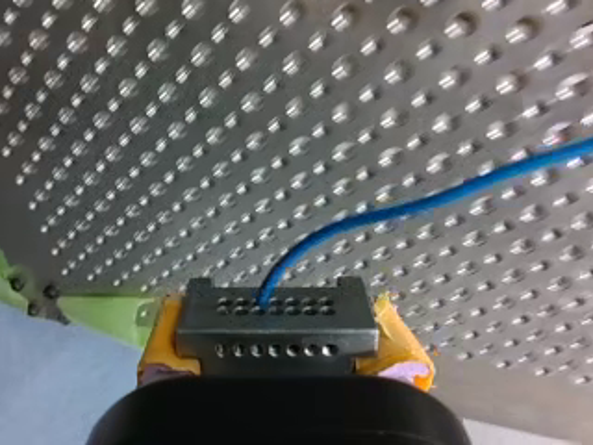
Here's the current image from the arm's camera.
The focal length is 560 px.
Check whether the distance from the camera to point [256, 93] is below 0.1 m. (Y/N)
N
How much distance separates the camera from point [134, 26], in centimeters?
About 23.4 cm
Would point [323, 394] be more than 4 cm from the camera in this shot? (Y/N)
Y
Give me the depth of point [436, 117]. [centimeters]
About 22.6 cm
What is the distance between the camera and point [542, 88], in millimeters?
About 208 mm
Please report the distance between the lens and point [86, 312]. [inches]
About 15.7 in
